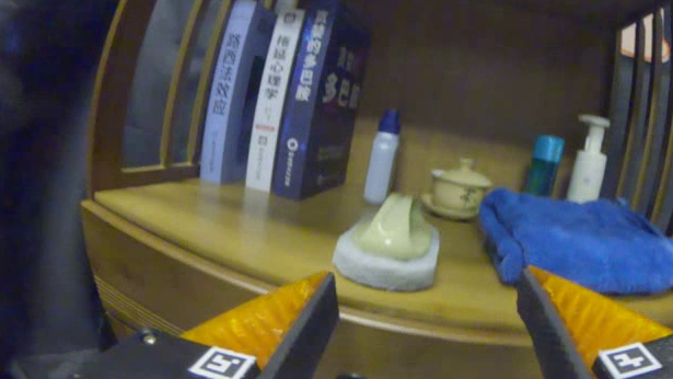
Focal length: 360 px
Say how much deeper the point at 542,174 sits than the point at 223,341. Roughly is fine.
12 inches
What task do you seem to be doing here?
I seem to be reaching for the handled scrubbing brush or sponge on the wooden shelf, perhaps to pick it up or clean with it.
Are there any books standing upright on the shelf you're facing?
Yes, a few books are standing upright on the left side of the shelf.
When you look at this picture and think about how far things are from the camera, which would you say is nearer, the spot at pixel 250,241 or the spot at pixel 425,378?
The spot at pixel 425,378
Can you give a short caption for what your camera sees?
A gripper with orange fingers faces a wooden shelf holding books, bottles, a lidded cup, a handled scrubber and a blue cloth.
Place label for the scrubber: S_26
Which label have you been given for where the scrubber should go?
The scrubber should go to the place labelled S_26.
